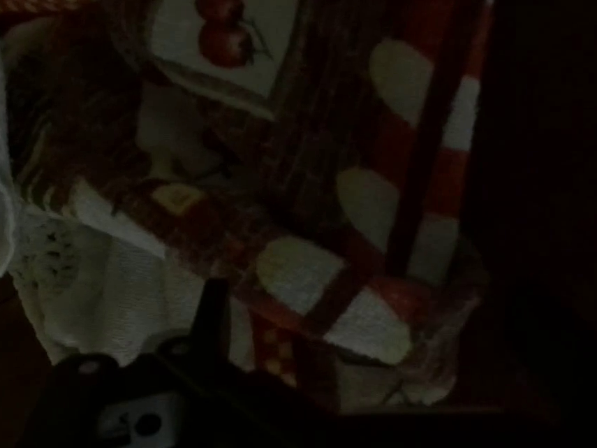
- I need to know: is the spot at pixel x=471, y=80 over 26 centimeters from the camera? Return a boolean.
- false
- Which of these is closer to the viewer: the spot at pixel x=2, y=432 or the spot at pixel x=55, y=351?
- Of the spot at pixel x=2, y=432 and the spot at pixel x=55, y=351, nearest the camera position is the spot at pixel x=55, y=351.
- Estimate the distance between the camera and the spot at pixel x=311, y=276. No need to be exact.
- The z-distance from the camera to the spot at pixel x=311, y=276 is 16 centimeters.
